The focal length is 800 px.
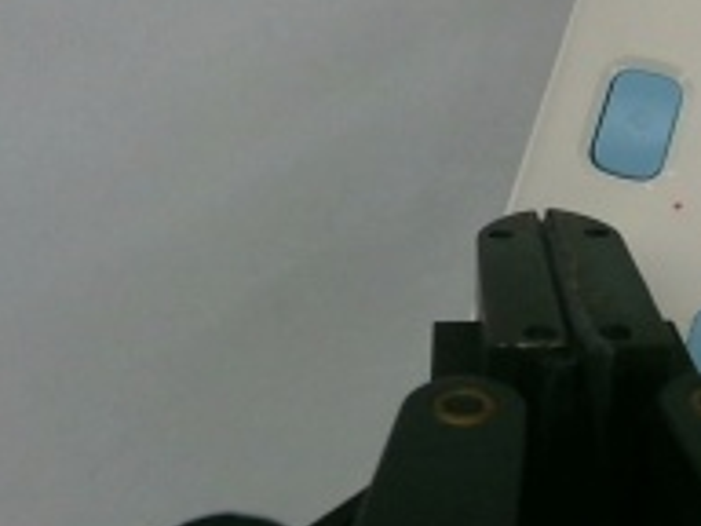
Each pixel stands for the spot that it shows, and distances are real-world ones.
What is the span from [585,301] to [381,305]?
77 mm

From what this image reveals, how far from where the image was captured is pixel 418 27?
0.170 metres

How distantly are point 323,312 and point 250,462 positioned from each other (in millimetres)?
31

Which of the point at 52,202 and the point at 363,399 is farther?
the point at 52,202

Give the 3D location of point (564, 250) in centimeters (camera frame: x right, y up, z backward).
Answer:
(2.5, 0.1, -9.0)

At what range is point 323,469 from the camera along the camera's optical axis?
15.1 cm

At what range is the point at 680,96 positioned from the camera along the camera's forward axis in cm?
11.8

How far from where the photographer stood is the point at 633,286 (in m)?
0.083

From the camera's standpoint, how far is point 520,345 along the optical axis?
0.077 m

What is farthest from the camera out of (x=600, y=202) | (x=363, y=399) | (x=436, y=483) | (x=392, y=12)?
(x=392, y=12)

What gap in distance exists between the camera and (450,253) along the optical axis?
15.5cm

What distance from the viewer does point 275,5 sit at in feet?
0.597

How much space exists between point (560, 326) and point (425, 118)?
9.3 centimetres

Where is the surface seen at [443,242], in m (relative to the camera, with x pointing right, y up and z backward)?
(0.019, 0.004, -0.156)

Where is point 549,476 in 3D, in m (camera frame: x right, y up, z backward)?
(0.020, -0.021, -0.078)

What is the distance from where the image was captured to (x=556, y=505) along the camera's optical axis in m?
0.078

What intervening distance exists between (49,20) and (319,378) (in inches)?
4.38

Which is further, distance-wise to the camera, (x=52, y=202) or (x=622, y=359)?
(x=52, y=202)

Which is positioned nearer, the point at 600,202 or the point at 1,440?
the point at 600,202

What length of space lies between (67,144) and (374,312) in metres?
0.082

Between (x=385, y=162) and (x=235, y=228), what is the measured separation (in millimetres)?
34

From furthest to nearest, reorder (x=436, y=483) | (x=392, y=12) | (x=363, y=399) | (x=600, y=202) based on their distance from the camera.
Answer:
1. (x=392, y=12)
2. (x=363, y=399)
3. (x=600, y=202)
4. (x=436, y=483)

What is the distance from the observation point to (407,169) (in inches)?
6.39
